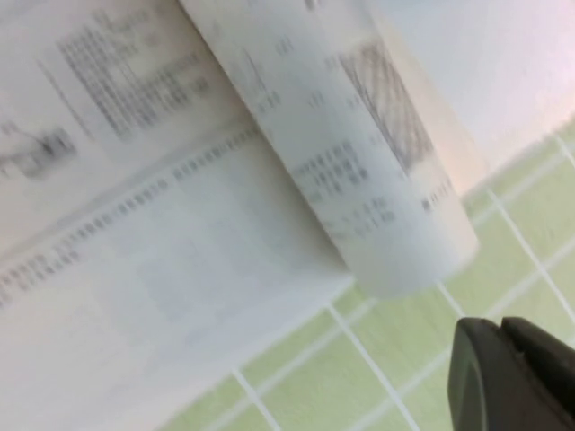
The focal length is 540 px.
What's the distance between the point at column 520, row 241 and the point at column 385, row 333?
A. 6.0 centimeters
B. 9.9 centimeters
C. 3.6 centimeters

B.

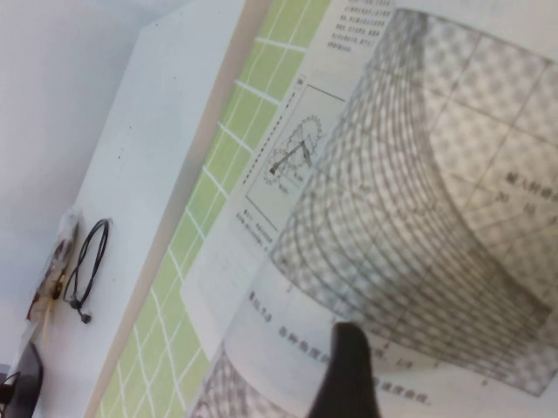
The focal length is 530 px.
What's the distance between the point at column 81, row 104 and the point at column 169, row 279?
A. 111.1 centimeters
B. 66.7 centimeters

B.

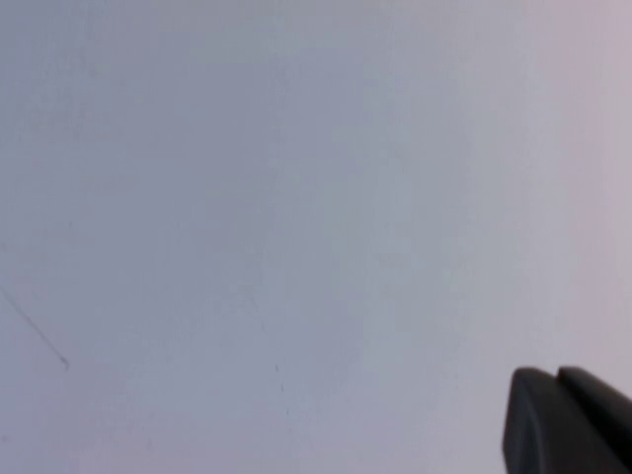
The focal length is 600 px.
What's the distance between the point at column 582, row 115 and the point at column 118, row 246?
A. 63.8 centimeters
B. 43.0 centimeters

B.

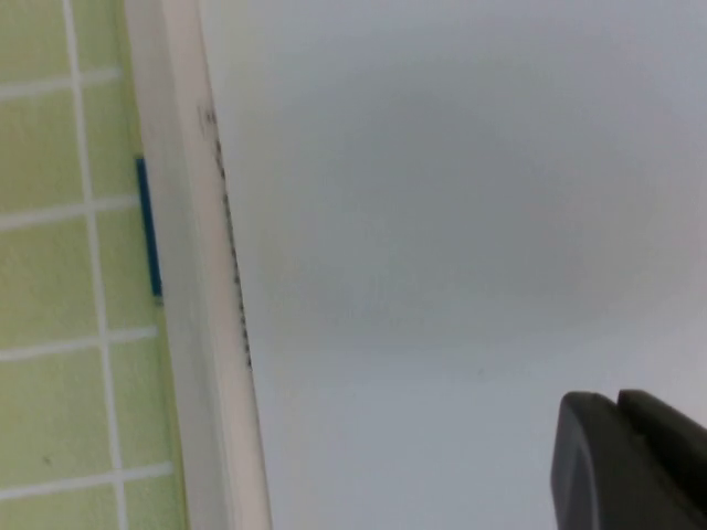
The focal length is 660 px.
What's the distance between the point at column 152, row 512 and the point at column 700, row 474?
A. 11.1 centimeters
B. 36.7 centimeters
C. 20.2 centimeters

C.

